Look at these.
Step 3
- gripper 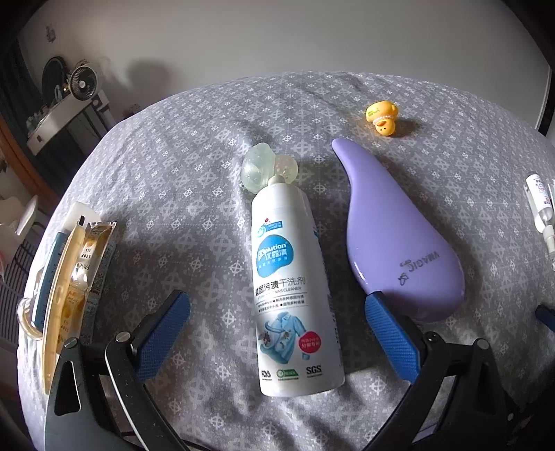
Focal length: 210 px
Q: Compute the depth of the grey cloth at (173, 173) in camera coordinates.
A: 231 millimetres
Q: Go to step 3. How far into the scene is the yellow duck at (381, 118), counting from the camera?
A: 201 millimetres
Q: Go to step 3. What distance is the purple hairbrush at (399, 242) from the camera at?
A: 109 millimetres
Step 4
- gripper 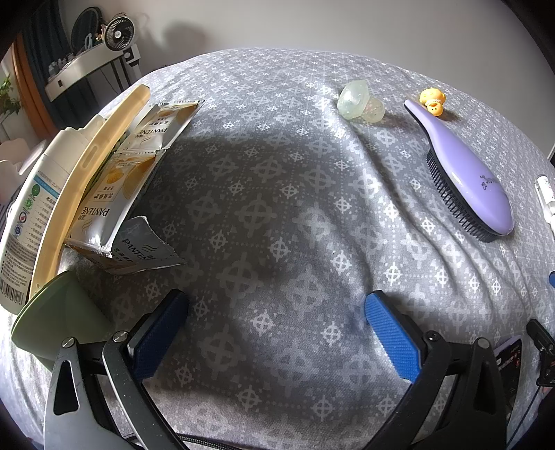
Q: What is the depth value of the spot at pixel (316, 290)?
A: 101 millimetres
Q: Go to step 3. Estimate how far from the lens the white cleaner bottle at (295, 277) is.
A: 102 millimetres
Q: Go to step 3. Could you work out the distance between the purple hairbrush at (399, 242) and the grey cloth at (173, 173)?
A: 241 millimetres
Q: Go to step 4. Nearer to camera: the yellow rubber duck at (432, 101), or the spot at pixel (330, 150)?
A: the spot at pixel (330, 150)
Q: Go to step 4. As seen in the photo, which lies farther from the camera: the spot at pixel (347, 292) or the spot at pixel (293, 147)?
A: the spot at pixel (293, 147)
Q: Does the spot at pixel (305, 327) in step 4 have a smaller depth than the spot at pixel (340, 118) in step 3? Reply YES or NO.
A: YES
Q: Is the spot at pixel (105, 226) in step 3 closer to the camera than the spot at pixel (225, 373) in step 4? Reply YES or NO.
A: NO
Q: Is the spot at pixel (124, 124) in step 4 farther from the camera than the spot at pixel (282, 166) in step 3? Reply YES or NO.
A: NO
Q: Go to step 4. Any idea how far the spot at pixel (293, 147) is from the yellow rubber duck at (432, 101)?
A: 243 millimetres
